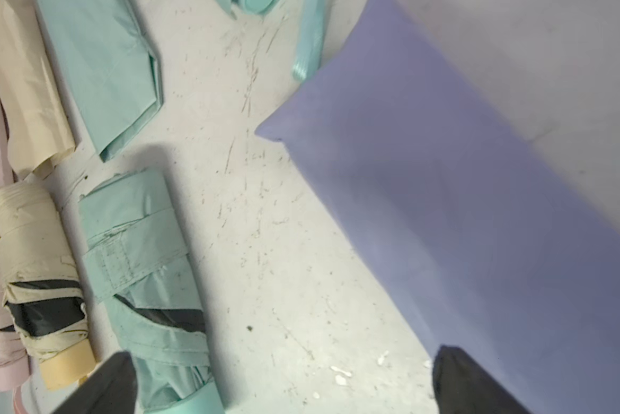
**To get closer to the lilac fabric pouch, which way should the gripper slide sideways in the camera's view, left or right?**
right

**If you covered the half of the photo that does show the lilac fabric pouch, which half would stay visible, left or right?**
left

